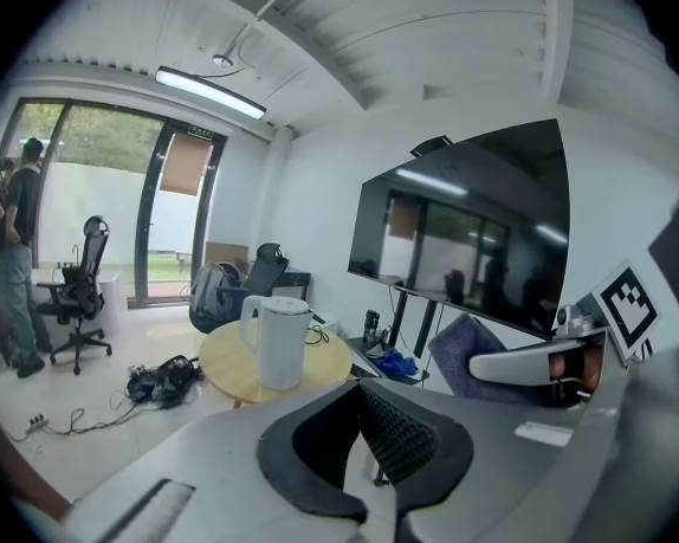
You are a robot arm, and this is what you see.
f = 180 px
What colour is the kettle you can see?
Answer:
The kettle is white.
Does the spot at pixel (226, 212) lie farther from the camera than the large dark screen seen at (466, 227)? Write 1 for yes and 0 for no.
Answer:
1
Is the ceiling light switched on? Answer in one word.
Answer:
Yes
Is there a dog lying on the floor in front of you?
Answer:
No, there is no dog on the floor.
